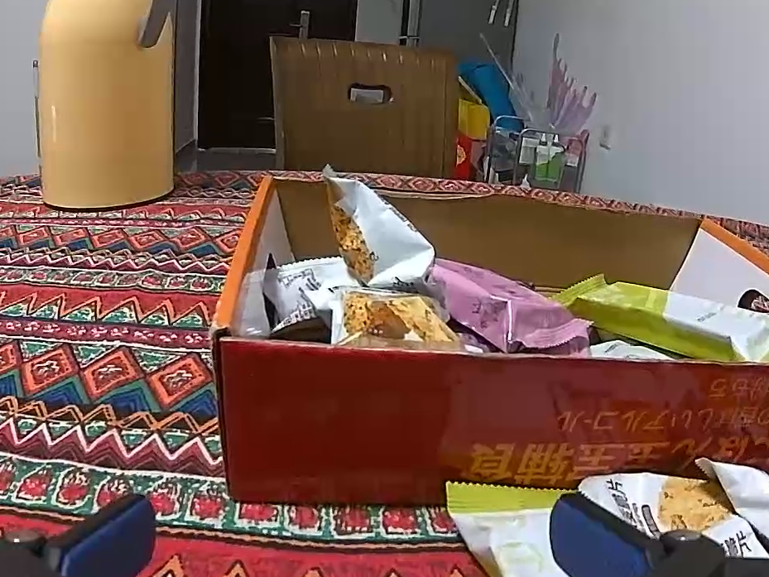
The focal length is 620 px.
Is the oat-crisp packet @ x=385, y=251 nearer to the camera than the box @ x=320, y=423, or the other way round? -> The box
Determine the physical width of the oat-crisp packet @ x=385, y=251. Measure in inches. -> 1.2 in
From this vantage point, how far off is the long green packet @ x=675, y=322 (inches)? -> 11.5 in
